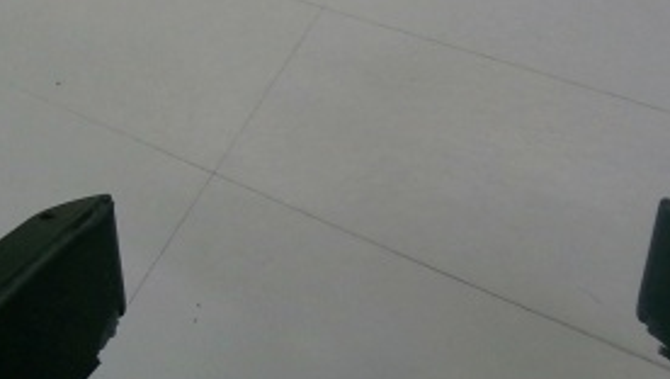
| the spot at pixel 379,202 distance from lens | 19.4 cm |
| the spot at pixel 557,144 depth (from camera) | 19.7 cm |
| closer: the spot at pixel 649,210 or the spot at pixel 428,6 | the spot at pixel 649,210 |
